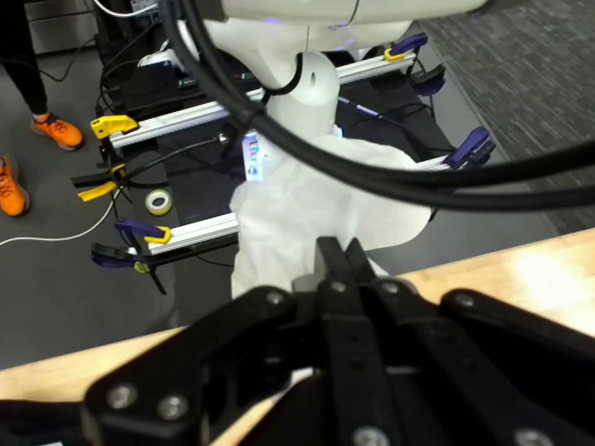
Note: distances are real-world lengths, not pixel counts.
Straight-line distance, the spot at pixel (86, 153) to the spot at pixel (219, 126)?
Going straight from the spot at pixel (86, 153) to the spot at pixel (219, 126) covers 1.403 m.
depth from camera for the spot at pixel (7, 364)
In this image, the depth of the spot at pixel (7, 364) is roughly 1.505 m.
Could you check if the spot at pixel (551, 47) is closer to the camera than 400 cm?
yep
